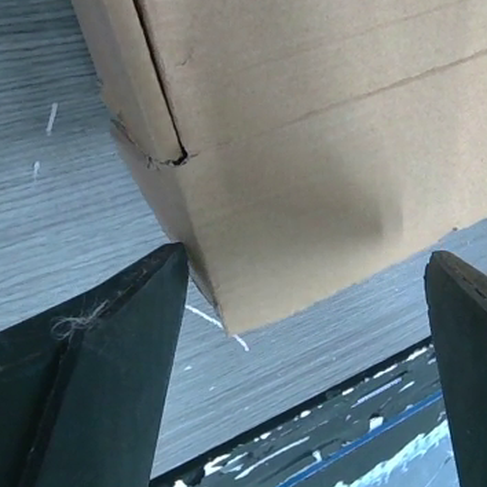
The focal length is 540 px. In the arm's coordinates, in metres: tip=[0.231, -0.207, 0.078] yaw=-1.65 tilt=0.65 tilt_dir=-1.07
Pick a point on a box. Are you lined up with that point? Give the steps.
Box: at (352, 51)
Spot straight below the gripper: (300, 249)
Offset right in the image ≈ 0.014 m
Offset up in the image ≈ 0.054 m
Image right, in the arm's axes = (cos(yaw), sin(yaw)) = (cos(-1.65), sin(-1.65)) = (-0.079, -0.997)
Image up, in the arm's axes = (-sin(yaw), cos(yaw)) = (0.997, -0.079)
Move = offset right × image right + offset up × image up = 0.014 × (-0.079, -0.997) + 0.054 × (0.997, -0.079) = (0.053, -0.018) m
Target = tip + move = (0.231, -0.207) + (0.053, -0.018) = (0.284, -0.225) m
Length of the move = √(0.053² + (-0.018)²) = 0.056 m
Lined up (within 0.02 m)? 0.056 ≥ 0.02, so no
